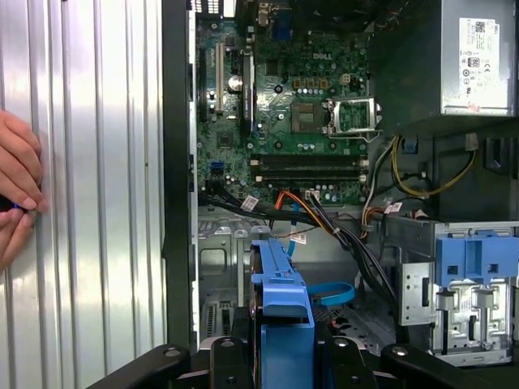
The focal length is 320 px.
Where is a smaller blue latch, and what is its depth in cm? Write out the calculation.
Pixel: (482, 257)
Edges: (475, 234), (478, 282)
Span in the image = √((478 − 475)² + (282 − 234)²) = 48 px
Physical span ≈ 4.7 cm
Distance = focal length × physical span ÷ span in the image = 320 × 4.7 ÷ 48 = 31.3 cm
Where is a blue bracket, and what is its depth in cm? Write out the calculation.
Pixel: (287, 339)
Edges: (263, 316), (310, 312)
Span in the image = √((310 − 263)² + (316 − 312)²) = 47 px
Physical span ≈ 2.0 cm
Distance = focal length × physical span ÷ span in the image = 320 × 2.0 ÷ 47 = 13.6 cm
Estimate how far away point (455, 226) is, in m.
0.305
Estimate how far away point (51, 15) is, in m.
0.413
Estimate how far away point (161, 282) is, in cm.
43.8
